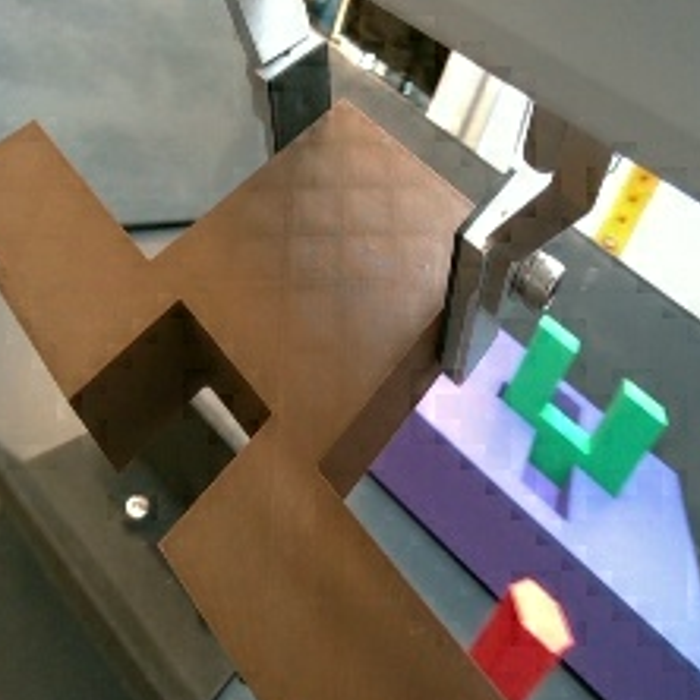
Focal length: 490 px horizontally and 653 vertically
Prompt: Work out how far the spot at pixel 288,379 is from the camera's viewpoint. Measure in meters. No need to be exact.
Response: 0.11m

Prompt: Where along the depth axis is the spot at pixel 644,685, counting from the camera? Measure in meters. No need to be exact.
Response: 0.28m

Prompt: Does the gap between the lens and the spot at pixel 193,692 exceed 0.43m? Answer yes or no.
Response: no

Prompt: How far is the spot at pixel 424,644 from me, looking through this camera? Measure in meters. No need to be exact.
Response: 0.09m

